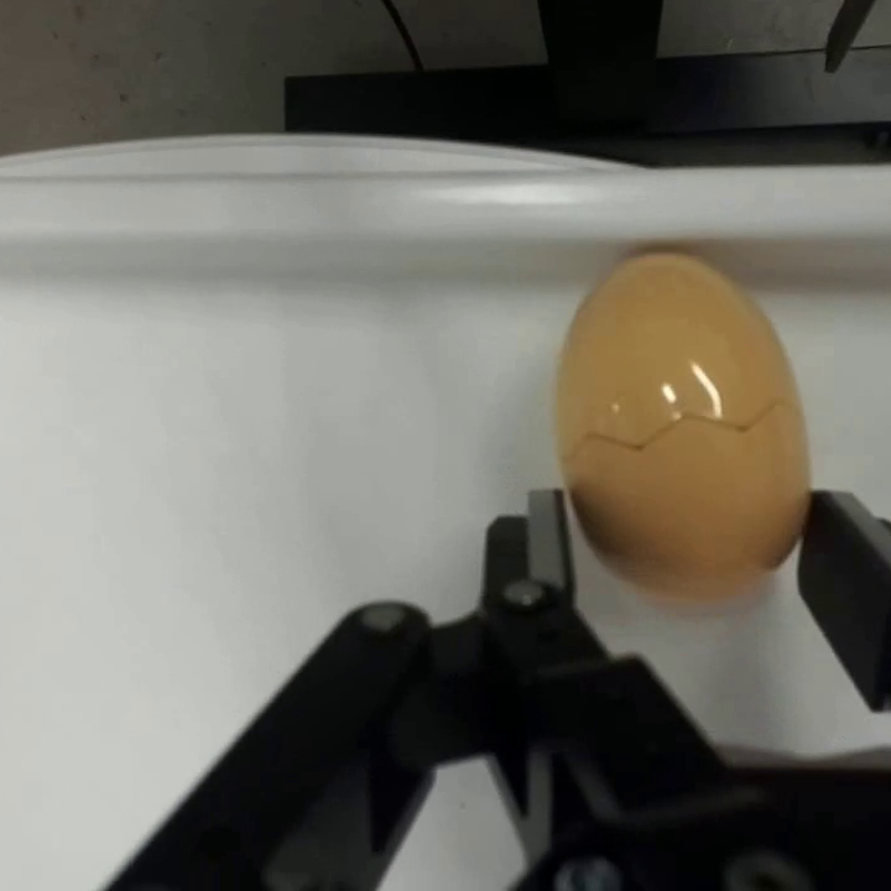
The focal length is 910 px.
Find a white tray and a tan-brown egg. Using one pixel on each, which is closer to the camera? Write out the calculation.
White tray: pixel (98, 210), depth ≈ 19.3 cm
Tan-brown egg: pixel (684, 408), depth ≈ 15.6 cm
Depths: 15.6 < 19.3
Answer: tan-brown egg
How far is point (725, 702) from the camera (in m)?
0.210
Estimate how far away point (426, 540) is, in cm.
21.5
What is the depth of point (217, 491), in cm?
21.9
